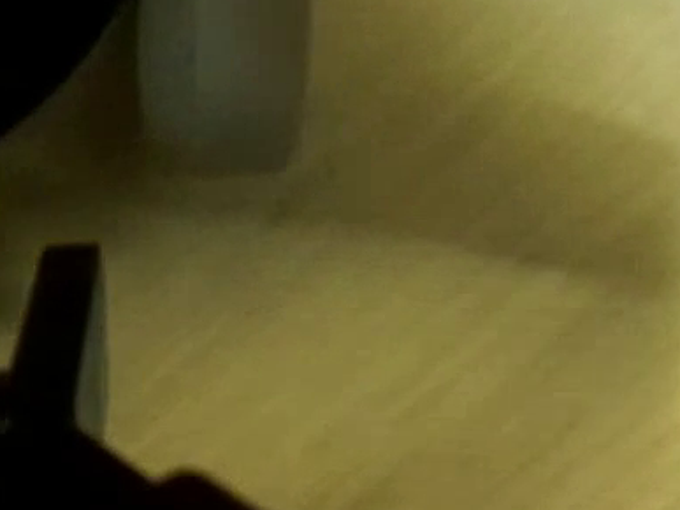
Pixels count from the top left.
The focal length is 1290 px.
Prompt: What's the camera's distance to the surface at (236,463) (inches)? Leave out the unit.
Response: 7.4

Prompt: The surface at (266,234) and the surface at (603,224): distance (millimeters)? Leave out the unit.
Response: 47

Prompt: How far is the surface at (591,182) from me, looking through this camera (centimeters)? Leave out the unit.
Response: 17.7

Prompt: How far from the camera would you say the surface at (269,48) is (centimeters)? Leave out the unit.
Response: 14.8

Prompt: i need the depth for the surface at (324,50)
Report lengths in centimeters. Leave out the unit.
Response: 16.1

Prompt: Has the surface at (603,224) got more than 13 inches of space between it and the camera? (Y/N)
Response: N

